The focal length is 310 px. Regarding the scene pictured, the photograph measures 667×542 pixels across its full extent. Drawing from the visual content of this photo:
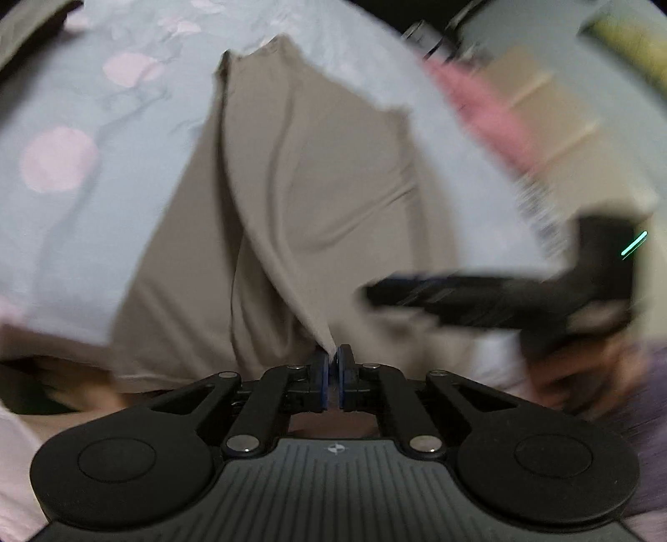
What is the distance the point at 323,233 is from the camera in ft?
0.942

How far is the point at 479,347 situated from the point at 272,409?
1.217 feet

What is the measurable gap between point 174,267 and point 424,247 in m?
0.299

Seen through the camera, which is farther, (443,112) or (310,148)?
(443,112)

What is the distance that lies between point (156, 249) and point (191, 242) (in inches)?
1.08

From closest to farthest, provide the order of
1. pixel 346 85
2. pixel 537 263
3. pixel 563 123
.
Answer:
pixel 346 85 < pixel 537 263 < pixel 563 123

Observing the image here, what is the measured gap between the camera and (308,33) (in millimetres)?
528

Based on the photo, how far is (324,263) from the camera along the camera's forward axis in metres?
0.278

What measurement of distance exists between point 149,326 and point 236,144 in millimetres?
182

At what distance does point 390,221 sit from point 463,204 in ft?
0.894

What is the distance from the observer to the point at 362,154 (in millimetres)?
391

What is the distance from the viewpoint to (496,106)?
40.36 inches

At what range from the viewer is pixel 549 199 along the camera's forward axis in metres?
1.038

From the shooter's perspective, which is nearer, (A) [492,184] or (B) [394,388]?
(B) [394,388]

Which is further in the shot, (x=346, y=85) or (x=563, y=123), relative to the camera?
(x=563, y=123)

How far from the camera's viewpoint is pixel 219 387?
82 mm

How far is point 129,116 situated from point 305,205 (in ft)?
0.635

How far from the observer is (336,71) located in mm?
494

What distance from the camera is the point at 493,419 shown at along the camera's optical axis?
0.062m

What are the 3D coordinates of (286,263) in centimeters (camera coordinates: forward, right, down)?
(23.7, -3.9, -1.2)

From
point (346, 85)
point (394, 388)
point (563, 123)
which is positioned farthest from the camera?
point (563, 123)

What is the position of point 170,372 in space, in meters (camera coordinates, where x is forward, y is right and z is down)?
(0.172, -0.106, 0.060)

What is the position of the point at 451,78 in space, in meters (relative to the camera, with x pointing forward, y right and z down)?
(1.132, 0.520, -0.909)
